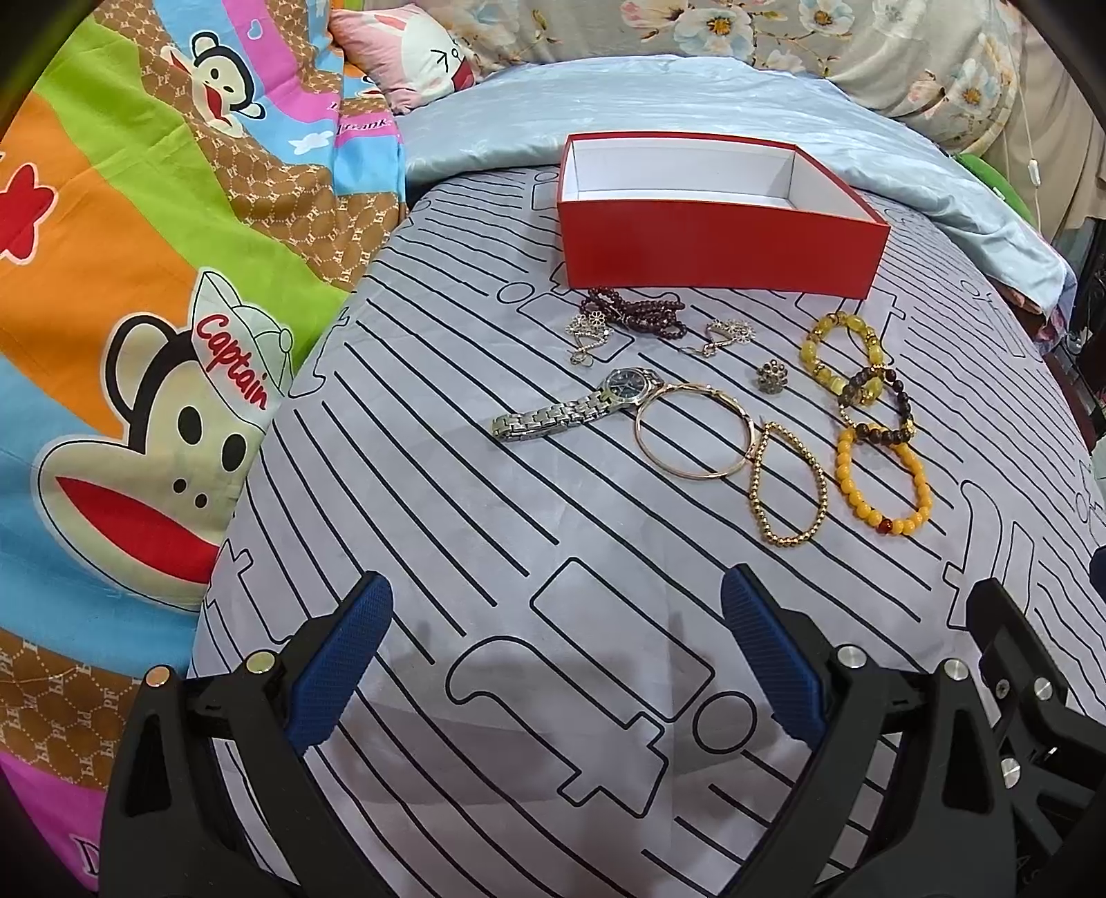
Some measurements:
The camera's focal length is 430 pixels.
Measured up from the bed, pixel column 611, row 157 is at 3.7cm.
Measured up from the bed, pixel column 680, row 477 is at 0.0cm.
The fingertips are 4.4cm off the bed.
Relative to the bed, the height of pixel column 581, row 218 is 5.5cm.
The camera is 17.2cm above the bed.
